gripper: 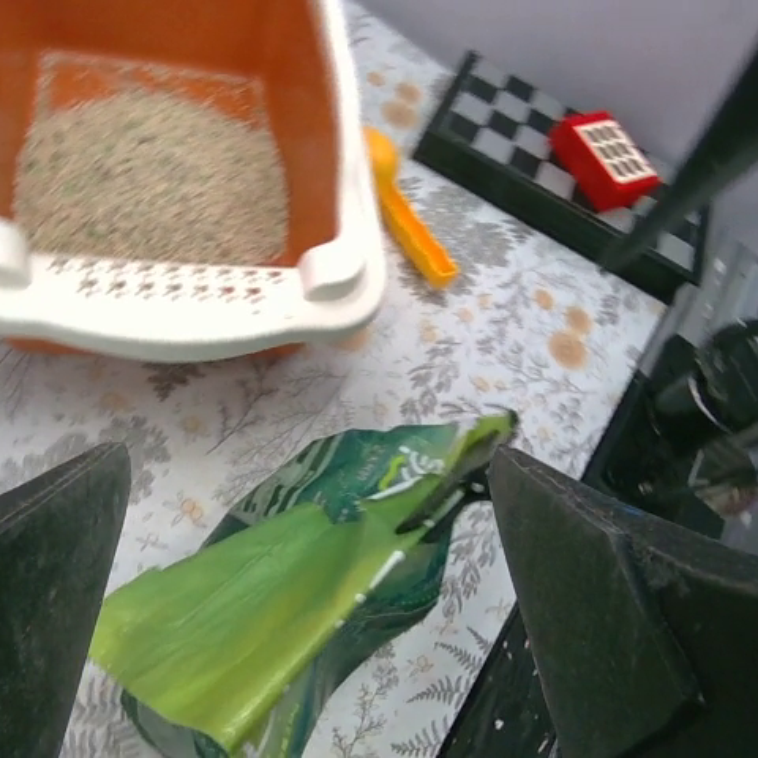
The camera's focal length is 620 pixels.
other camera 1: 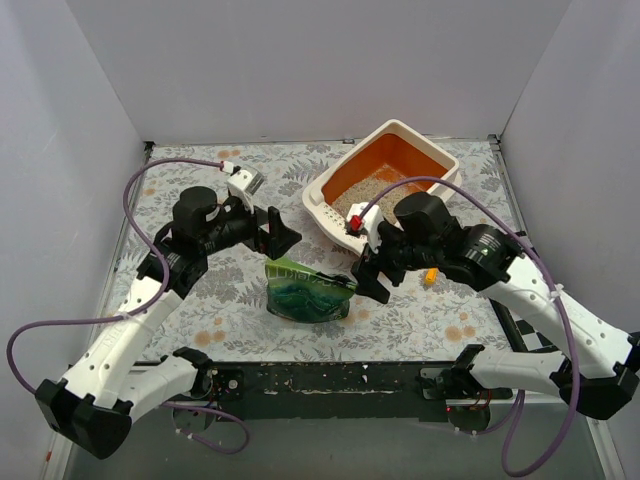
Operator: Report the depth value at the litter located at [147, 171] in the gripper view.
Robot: roughly 49.5cm
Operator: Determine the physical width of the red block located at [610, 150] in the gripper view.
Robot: roughly 7.2cm
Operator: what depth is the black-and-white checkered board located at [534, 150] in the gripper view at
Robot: roughly 63.1cm
